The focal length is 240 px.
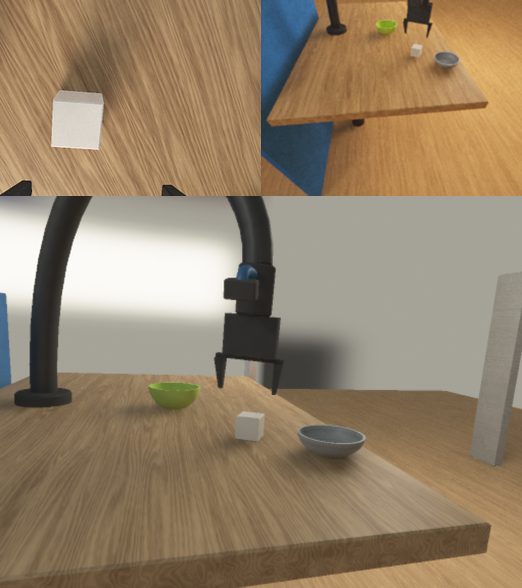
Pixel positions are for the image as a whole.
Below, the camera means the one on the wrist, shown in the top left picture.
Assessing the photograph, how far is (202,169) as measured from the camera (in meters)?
0.217

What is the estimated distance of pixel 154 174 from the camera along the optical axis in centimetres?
21.1

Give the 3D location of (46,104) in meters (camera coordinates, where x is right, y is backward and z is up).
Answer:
(-0.067, -0.183, -0.005)

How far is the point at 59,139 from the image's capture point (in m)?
0.157

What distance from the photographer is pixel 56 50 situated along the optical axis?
175mm

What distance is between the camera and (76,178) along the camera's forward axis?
0.201 m

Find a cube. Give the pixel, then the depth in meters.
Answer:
(77, 120), 0.156 meters

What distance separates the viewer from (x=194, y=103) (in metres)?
0.202

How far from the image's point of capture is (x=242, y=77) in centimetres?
20.4

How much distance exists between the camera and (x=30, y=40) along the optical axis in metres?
0.171
